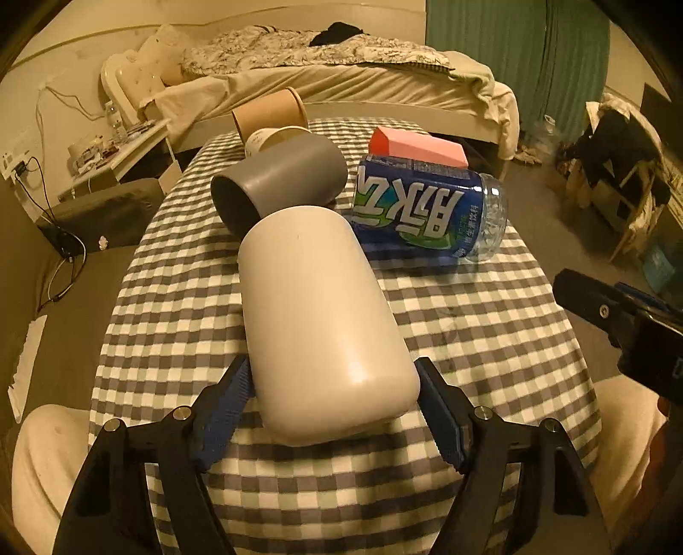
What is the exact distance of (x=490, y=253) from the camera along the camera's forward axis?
6.66 inches

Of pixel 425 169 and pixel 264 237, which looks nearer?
pixel 264 237

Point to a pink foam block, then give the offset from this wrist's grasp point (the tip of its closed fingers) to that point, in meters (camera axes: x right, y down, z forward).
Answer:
[418, 147], offset (0.083, -0.171, 0.082)

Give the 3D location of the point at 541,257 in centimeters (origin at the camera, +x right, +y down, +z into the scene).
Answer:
(94.9, -15.7, 90.0)

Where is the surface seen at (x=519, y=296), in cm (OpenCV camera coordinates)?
(15.3, 0.4, 17.4)

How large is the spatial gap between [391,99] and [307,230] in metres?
1.23

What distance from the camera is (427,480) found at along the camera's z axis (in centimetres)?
10.6

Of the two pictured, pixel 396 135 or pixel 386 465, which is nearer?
pixel 386 465

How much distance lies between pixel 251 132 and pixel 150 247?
192 millimetres

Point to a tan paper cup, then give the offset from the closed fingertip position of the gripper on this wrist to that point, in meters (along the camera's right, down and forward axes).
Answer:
(269, 113), offset (-0.080, -0.265, 0.145)

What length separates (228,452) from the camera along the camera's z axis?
0.12 metres

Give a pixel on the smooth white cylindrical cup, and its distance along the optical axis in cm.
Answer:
(320, 316), 9.6 cm

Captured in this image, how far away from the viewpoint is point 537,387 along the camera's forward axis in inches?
5.10

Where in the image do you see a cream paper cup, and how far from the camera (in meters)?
[273,137], 0.201 meters

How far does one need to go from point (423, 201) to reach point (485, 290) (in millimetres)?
85

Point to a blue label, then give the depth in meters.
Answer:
[431,209], 0.157 meters

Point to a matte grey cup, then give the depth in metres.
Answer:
(278, 184), 0.169 metres

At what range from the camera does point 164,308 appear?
0.17m

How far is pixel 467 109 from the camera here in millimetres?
935

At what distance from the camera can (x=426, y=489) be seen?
10.4 cm

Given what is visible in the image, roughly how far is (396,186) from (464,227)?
0.172 ft

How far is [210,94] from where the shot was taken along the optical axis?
2.820 feet

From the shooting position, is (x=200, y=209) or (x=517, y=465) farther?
(x=200, y=209)
